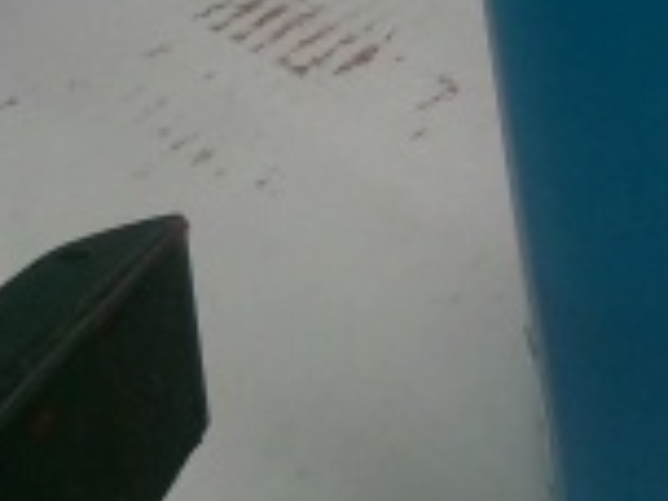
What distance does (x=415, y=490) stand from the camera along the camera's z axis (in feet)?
0.63

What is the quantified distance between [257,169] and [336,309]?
63 mm

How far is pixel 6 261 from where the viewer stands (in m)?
0.28

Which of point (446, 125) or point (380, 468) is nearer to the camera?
point (380, 468)

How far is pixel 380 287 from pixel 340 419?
0.04 meters

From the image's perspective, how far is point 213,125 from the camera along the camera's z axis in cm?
29.9

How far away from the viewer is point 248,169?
0.28 metres

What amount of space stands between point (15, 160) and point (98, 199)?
0.04m

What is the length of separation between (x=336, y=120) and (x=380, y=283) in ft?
0.23

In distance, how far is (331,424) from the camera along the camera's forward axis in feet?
0.69

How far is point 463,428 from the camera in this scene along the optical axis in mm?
198

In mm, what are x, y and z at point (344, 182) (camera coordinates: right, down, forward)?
(4, -19, 265)

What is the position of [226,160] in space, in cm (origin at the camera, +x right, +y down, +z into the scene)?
(-2.9, -2.6, 28.4)

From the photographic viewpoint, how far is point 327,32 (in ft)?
1.05

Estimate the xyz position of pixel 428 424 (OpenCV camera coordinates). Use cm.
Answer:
(2.0, 3.6, 20.2)

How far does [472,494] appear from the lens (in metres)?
0.19

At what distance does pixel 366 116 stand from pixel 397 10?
0.06m

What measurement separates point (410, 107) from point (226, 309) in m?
0.08

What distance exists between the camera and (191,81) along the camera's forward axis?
0.32 m
